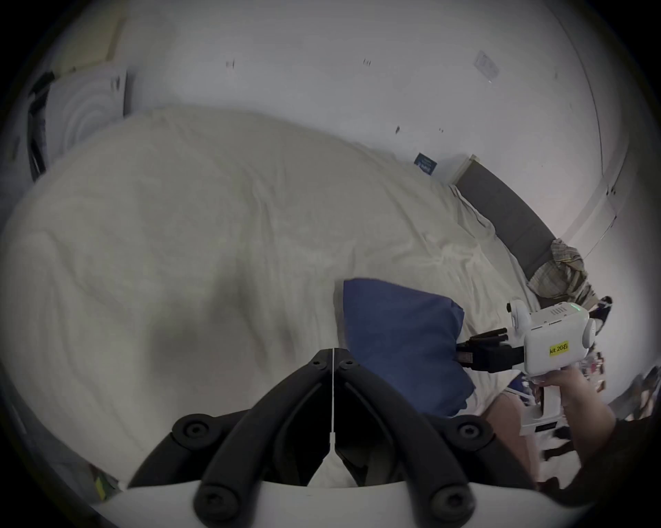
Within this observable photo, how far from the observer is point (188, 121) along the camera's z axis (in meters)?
0.412

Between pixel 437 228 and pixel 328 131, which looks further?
pixel 328 131

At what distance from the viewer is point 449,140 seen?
97.3 cm

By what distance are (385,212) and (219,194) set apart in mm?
343

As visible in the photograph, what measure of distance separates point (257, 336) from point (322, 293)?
8.9 cm

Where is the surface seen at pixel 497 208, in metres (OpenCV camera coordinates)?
(0.958, -0.325, 0.831)

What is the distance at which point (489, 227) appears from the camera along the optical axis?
83.3 cm

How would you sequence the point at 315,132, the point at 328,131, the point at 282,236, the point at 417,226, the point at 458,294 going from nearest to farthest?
the point at 282,236, the point at 458,294, the point at 417,226, the point at 315,132, the point at 328,131

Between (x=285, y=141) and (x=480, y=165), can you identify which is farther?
(x=480, y=165)

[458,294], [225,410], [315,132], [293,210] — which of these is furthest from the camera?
[315,132]

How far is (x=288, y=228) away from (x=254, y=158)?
23.2 centimetres

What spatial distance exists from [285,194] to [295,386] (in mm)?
308

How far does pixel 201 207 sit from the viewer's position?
0.749 ft

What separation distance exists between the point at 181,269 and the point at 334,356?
0.604ft

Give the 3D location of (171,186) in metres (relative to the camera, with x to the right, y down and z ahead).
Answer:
(-0.252, -0.125, 0.227)

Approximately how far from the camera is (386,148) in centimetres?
101.4

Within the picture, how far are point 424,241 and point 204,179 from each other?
1.518 ft

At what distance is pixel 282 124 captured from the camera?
25.76 inches

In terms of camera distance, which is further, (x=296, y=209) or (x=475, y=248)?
(x=475, y=248)

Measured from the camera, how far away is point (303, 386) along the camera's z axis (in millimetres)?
70

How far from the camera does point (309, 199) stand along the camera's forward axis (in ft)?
1.109

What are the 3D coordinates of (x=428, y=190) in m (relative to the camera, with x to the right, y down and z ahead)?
(0.425, -0.325, 0.751)

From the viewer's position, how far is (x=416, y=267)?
344 mm
